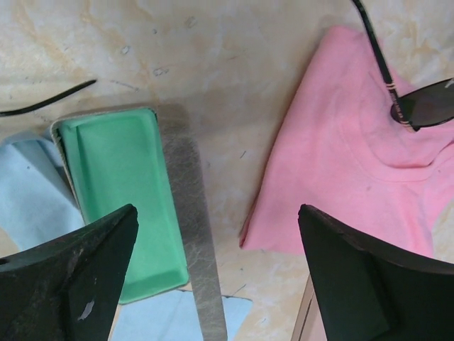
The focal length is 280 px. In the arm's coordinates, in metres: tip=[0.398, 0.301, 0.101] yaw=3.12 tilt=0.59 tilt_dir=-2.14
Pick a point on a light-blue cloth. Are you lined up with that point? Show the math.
Light-blue cloth: pixel (164, 316)
Going straight down, the gripper lands at: (187, 161)
Error right in the picture ≈ -0.030 m
Error up in the picture ≈ -0.162 m
Picture right, in the arm's axes = (cos(yaw), sin(yaw)) = (cos(3.12), sin(3.12)) = (-1.000, 0.022)
Picture up, in the arm's axes = (-sin(yaw), cos(yaw)) = (-0.022, -1.000)
Move = error right * picture right + error up * picture up = -0.030 * (-1.000, 0.022) + (-0.162) * (-0.022, -1.000) = (0.034, 0.161) m
Target = tip + move = (0.398, 0.301) + (0.034, 0.161) = (0.432, 0.462) m
Distance to move = sqrt(0.034^2 + 0.161^2) = 0.165 m
Lined up (within 0.02 m)? 0.165 >= 0.02, so no
